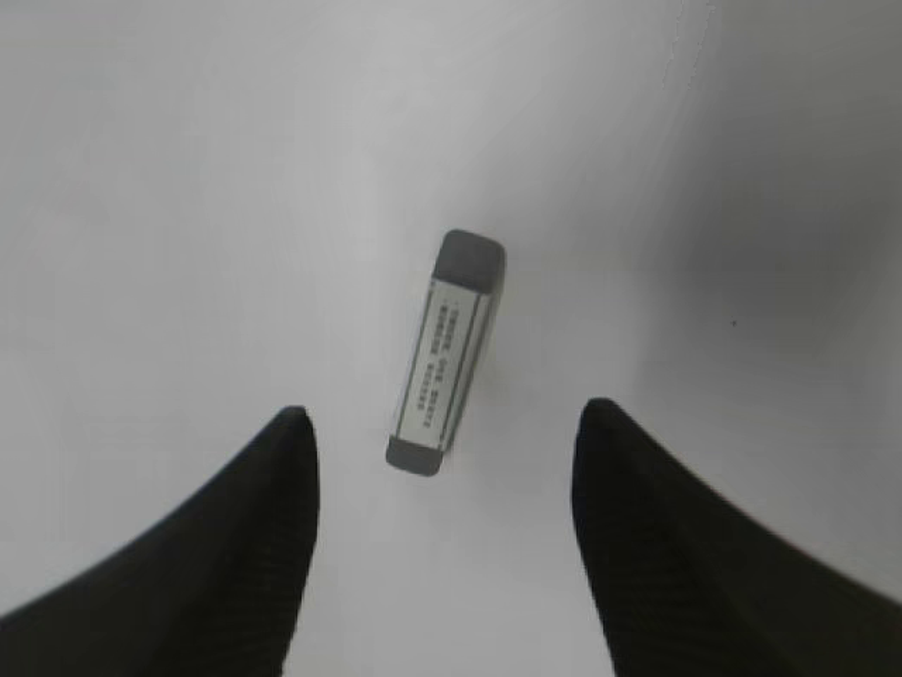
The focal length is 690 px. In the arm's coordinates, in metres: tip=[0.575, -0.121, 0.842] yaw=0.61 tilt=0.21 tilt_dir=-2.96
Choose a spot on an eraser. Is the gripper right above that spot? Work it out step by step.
Eraser: pixel (471, 261)
Going straight down, the gripper lands at: (486, 337)
Gap right in the picture: about -0.004 m
Gap up in the picture: about 0.020 m
Picture right, in the arm's axes = (cos(yaw), sin(yaw)) = (cos(0.61), sin(0.61)) = (0.820, 0.573)
Picture up, in the arm's axes = (-sin(yaw), cos(yaw)) = (-0.573, 0.820)
Move = gap right * picture right + gap up * picture up = -0.004 * (0.820, 0.573) + 0.020 * (-0.573, 0.820) = (-0.015, 0.014) m
New position = tip + move = (0.575, -0.121) + (-0.015, 0.014) = (0.560, -0.107) m
Length of the move = sqrt((-0.015)^2 + 0.014^2) = 0.021 m
Lined up (within 0.02 m)? 0.021 >= 0.02, so no
